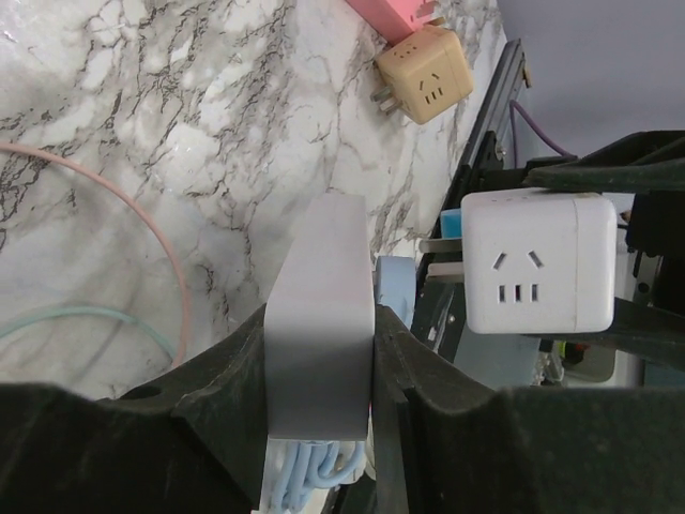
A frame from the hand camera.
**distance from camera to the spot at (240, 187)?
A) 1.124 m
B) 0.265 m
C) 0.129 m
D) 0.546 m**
B

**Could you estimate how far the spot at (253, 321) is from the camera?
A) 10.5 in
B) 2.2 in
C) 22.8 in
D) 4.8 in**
D

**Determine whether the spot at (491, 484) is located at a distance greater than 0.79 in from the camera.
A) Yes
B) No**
A

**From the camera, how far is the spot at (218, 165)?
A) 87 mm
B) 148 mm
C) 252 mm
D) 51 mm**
C

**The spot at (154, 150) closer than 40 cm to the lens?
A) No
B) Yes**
B

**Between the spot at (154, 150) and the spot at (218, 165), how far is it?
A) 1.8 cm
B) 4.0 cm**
B

